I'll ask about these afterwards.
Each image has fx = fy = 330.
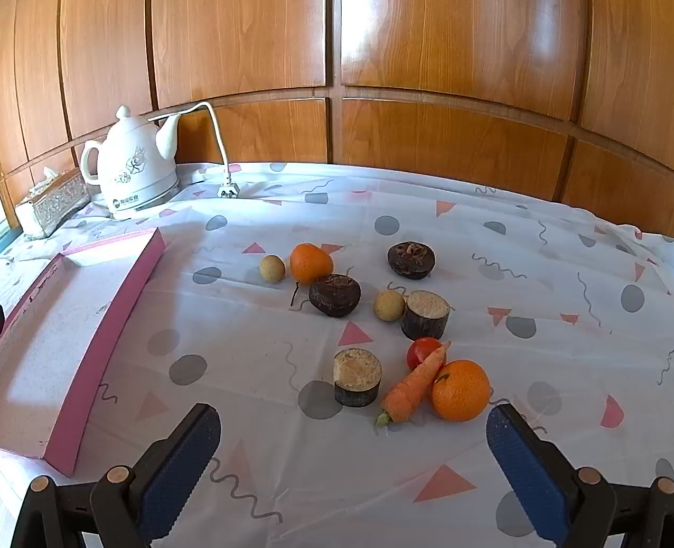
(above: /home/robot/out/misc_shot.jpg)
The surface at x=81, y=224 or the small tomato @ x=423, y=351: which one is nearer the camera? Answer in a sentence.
The small tomato @ x=423, y=351 is the nearer one.
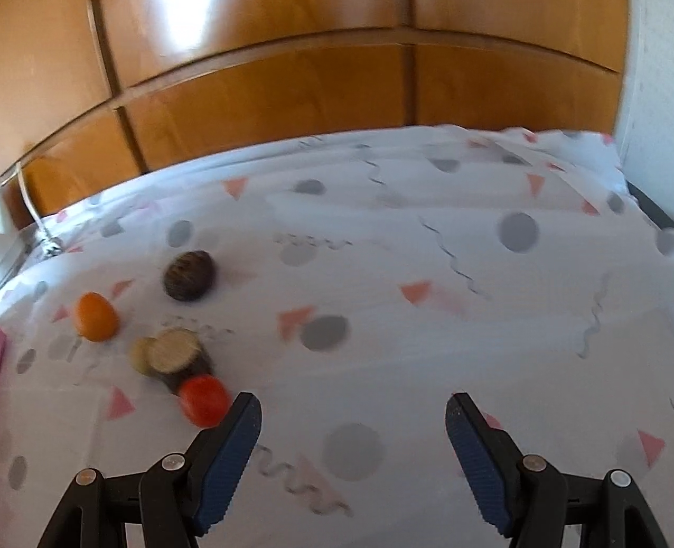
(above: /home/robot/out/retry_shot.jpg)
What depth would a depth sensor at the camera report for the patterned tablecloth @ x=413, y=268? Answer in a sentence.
It's roughly 233 millimetres from the lens.
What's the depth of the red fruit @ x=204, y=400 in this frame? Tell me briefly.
Close to 150 millimetres.
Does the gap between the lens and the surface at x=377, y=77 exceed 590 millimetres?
no
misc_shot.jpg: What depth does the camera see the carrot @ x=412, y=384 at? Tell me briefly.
184 millimetres, roughly.
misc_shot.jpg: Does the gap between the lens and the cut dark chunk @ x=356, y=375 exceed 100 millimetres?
yes
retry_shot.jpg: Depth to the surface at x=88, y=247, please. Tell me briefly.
Looks like 292 millimetres.
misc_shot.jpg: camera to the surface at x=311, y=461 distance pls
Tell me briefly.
161 millimetres from the camera.
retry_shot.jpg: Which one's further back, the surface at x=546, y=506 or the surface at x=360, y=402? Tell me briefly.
Probably the surface at x=360, y=402.
